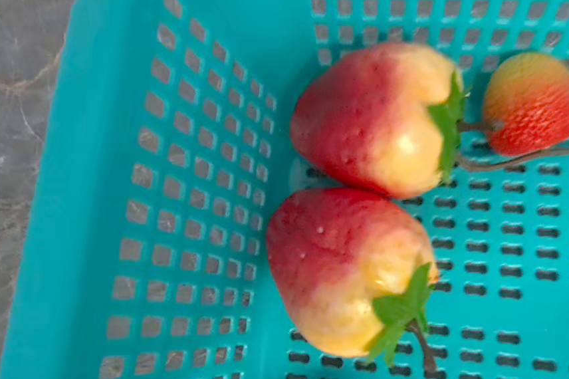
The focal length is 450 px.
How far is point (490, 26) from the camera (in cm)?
18.0
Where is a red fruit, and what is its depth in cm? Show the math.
Position in the image: (531, 110)
Endpoints: (513, 57), (543, 148)
Size in the image = √((543 − 513)² + (148 − 57)²) = 96 px
Physical size ≈ 3.7 cm
Depth = focal length × physical size ÷ size in the image = 450 × 3.7 ÷ 96 = 17.3 cm
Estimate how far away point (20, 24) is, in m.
0.255
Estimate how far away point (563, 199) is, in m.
0.202
